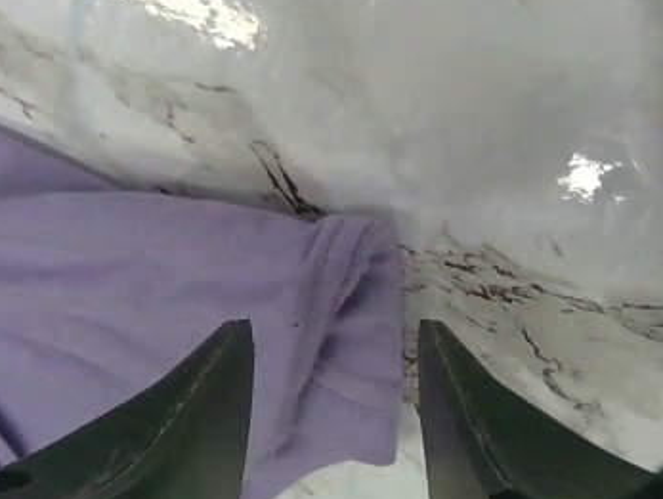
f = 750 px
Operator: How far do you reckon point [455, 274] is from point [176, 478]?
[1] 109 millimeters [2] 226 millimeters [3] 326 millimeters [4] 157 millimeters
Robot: 1
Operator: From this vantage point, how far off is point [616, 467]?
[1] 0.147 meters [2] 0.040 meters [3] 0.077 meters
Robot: 3
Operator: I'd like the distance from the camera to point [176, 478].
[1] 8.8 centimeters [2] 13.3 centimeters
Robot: 1
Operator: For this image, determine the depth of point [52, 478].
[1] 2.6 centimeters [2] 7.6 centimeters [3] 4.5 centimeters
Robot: 2
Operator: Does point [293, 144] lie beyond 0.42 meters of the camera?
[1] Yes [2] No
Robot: 2
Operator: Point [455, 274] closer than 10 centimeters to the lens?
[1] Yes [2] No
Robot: 2
